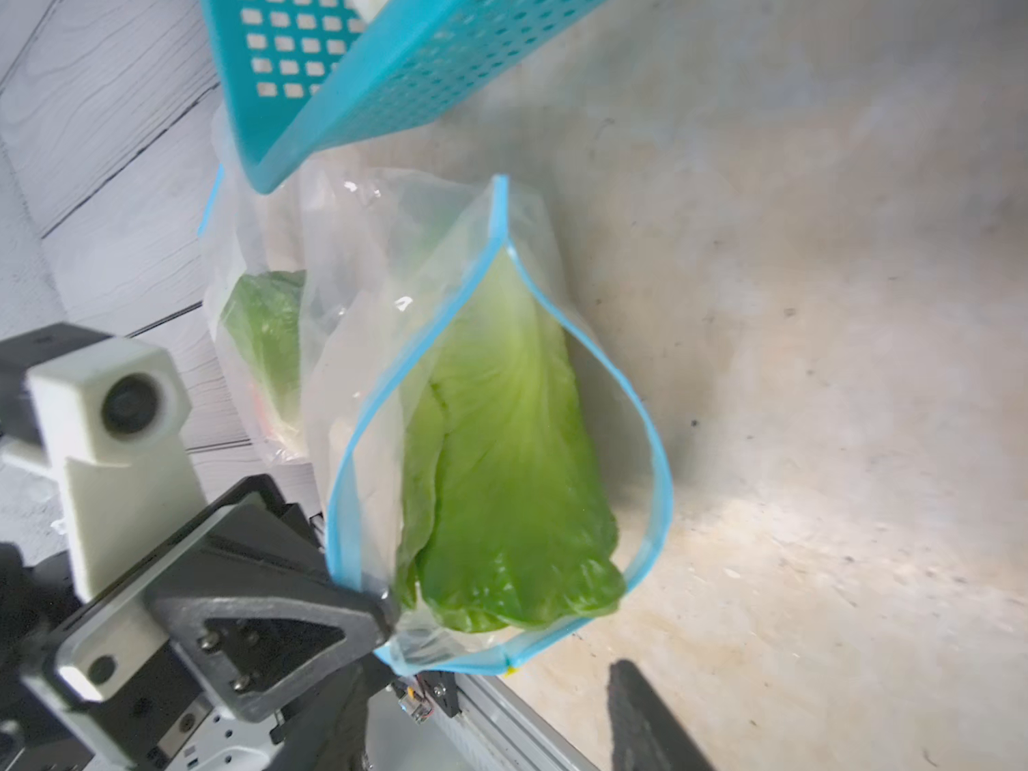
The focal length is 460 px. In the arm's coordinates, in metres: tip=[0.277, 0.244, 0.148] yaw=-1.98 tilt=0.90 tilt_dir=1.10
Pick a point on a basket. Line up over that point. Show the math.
Basket: pixel (406, 53)
Going straight down, the gripper lands at: (777, 460)
Error right in the picture ≈ -0.085 m
Error up in the picture ≈ 0.119 m
Picture right, in the arm's axes = (cos(yaw), sin(yaw)) = (cos(-1.98), sin(-1.98)) = (-0.398, -0.917)
Picture up, in the arm's axes = (-sin(yaw), cos(yaw)) = (0.917, -0.398)
Move = error right · picture right + error up · picture up = -0.085 · (-0.398, -0.917) + 0.119 · (0.917, -0.398) = (0.143, 0.031) m
New position = tip + move = (0.277, 0.244) + (0.143, 0.031) = (0.420, 0.275) m
Distance to move = √(0.143² + 0.031²) = 0.146 m
Lined up already (within 0.02 m)? 0.146 ≥ 0.02, so no
